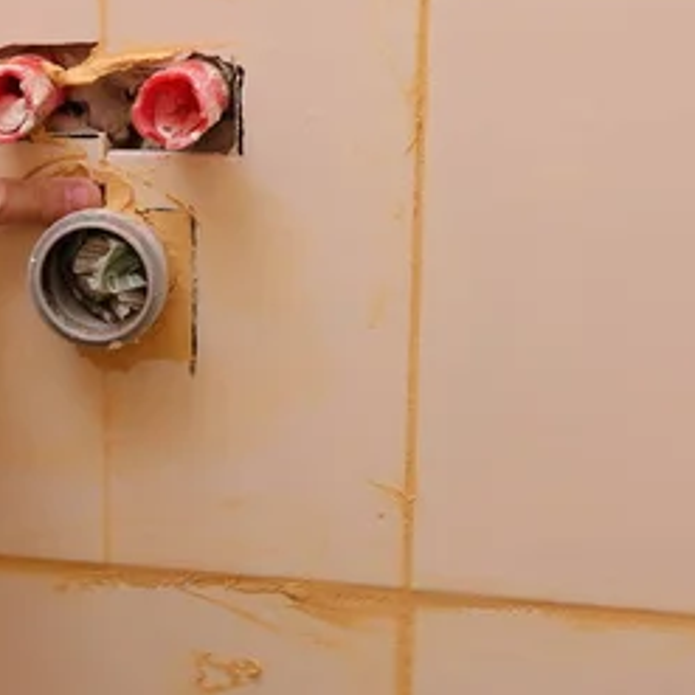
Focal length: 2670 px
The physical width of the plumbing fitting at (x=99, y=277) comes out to 0.06 m.
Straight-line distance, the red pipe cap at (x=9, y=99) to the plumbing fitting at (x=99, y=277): 0.09 m.
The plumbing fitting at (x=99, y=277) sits 1.23 m from the camera.
